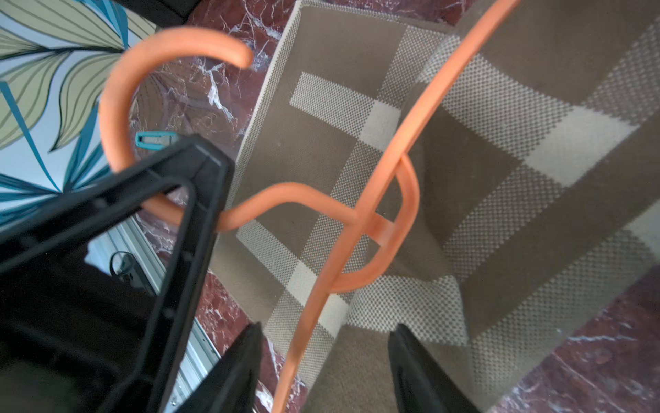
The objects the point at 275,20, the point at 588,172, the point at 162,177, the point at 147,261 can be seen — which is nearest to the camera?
the point at 162,177

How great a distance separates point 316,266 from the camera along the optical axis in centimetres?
20.9

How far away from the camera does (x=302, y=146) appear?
0.222m

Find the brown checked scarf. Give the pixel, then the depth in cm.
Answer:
[501,179], 12.7 cm

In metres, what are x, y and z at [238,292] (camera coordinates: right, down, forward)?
(-0.098, 0.095, 0.263)

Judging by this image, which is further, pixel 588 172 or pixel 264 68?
pixel 264 68

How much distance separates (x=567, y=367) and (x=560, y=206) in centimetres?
9.0

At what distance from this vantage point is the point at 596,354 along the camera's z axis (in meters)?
0.126

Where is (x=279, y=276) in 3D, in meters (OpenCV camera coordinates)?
(-0.044, 0.068, 0.230)

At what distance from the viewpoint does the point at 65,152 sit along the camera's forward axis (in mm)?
445

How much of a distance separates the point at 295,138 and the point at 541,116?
0.177m

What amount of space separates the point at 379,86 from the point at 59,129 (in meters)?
0.584

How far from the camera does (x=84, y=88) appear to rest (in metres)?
0.425

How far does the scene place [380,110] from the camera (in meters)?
0.184

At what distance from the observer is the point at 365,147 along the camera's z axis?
190 millimetres

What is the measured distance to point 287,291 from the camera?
225 millimetres

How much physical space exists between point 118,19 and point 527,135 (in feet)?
2.048

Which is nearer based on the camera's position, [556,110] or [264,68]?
[556,110]
